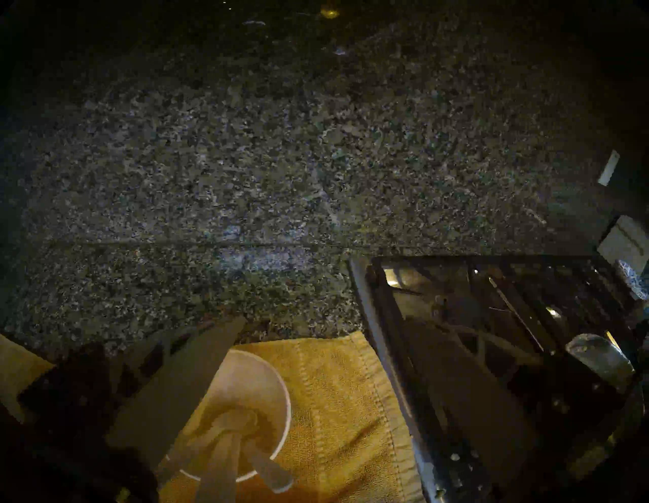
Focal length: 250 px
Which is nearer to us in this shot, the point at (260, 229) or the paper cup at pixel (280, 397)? the paper cup at pixel (280, 397)
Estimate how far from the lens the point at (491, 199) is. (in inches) roughly 18.9 inches
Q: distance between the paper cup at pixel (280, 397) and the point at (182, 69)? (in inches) roughly 14.1 inches
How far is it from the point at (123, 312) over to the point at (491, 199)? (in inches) roughly 26.4 inches
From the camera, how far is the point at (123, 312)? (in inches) roughly 11.6 inches
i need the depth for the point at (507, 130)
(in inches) roughly 15.0 inches
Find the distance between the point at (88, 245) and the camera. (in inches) roughly 14.3 inches
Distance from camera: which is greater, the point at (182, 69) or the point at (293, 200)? the point at (293, 200)
